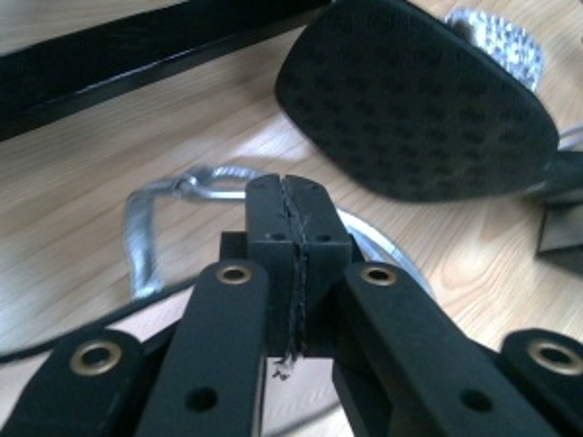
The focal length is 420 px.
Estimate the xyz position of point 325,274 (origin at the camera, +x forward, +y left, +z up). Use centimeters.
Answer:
(8.7, -0.7, -1.1)

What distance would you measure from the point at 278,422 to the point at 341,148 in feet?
0.395

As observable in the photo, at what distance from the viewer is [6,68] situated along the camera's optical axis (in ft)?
0.514

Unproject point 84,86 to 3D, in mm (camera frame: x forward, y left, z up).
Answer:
(169, 86, 55)

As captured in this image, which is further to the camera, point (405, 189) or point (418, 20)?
point (405, 189)

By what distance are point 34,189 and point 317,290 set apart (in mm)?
131

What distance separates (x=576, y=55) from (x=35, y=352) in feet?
1.422

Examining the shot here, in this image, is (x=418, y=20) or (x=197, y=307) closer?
(x=197, y=307)

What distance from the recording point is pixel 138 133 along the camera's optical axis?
18.4 cm

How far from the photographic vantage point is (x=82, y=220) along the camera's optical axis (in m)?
0.162

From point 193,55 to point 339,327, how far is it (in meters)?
0.163

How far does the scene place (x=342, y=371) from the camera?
8.3 cm

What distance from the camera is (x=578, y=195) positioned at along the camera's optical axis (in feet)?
0.799

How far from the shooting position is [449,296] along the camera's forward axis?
0.743ft

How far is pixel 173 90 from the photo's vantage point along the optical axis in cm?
19.8

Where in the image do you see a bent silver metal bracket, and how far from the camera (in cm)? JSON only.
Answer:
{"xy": [146, 239], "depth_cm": 17.0}

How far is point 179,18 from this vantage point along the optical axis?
0.200 metres

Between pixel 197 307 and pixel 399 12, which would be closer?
pixel 197 307
